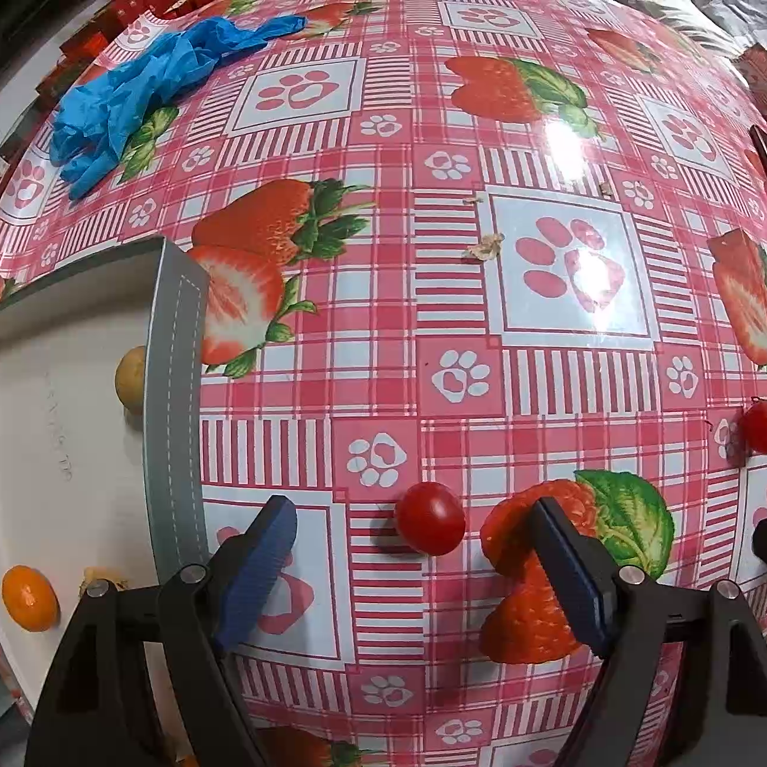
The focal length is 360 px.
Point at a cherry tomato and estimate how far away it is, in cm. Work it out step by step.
Location: (430, 518)
Endpoints: (405, 541), (457, 497)
Apparent size = sqrt((457 - 405)^2 + (541 - 497)^2) = 68 px
Physical size: about 2.1 cm
Distance from the camera = focal length * physical size / apparent size = 360 * 2.1 / 68 = 11.1 cm
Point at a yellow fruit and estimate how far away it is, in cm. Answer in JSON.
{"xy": [134, 378], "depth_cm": 9.7}
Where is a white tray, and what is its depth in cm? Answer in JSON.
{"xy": [179, 384], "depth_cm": 10.7}
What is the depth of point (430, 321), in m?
0.127
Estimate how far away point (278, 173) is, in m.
0.134
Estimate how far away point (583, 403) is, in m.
0.124
